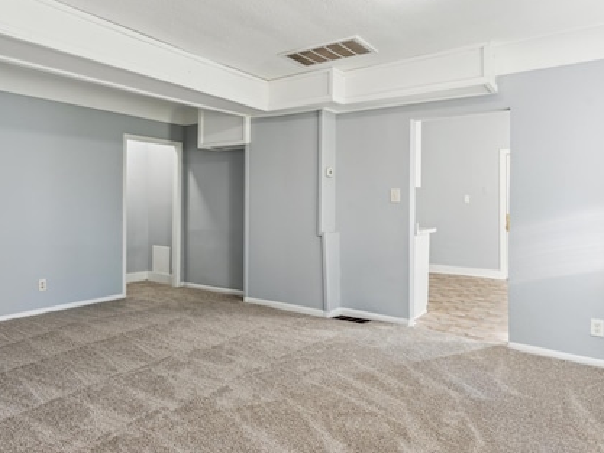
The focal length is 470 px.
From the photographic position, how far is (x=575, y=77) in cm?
378

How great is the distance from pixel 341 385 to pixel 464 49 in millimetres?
2887

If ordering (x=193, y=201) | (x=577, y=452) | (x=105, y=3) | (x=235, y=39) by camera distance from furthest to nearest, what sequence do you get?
(x=193, y=201), (x=235, y=39), (x=105, y=3), (x=577, y=452)

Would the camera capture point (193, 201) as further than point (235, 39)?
Yes

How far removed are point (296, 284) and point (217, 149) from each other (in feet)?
7.12

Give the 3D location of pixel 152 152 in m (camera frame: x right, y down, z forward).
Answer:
(-2.31, -1.14, 7.01)

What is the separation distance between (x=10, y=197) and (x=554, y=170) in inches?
195

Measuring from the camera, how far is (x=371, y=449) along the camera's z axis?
94.5 inches

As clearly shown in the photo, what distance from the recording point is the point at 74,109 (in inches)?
198

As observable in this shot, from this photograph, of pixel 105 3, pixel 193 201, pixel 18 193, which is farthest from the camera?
pixel 193 201

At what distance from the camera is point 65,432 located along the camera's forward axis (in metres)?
2.42

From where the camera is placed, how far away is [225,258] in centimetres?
619

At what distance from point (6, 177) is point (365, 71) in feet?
12.2

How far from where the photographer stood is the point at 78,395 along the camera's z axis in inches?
113

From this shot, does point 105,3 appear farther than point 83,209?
No

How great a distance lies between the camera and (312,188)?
5.05 m

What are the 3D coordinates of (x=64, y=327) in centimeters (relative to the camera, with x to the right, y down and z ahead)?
(-224, 95, 429)

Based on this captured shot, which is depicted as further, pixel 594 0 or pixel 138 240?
pixel 138 240

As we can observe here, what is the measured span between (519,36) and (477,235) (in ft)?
15.3

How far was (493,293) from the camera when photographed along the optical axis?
6566mm

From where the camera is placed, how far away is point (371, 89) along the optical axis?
4525mm

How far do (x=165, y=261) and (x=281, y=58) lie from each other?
3.80 m

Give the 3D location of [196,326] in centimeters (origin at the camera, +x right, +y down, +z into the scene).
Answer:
(-103, 96, 450)
